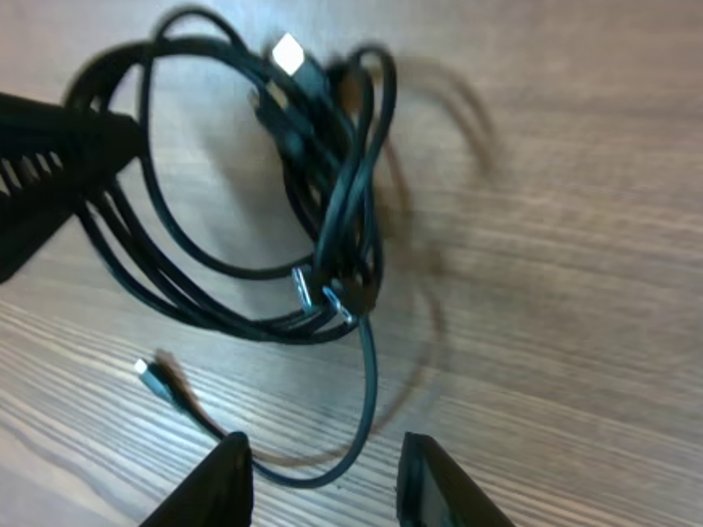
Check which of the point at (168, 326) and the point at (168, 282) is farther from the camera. the point at (168, 326)
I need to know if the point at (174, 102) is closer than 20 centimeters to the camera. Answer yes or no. no
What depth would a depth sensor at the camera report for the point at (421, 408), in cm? roughly 27.6 centimeters
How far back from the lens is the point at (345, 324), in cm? roughly 27.2 centimeters
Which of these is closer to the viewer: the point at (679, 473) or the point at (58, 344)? the point at (679, 473)
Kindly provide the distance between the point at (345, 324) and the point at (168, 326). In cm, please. roughly 13.4 centimeters
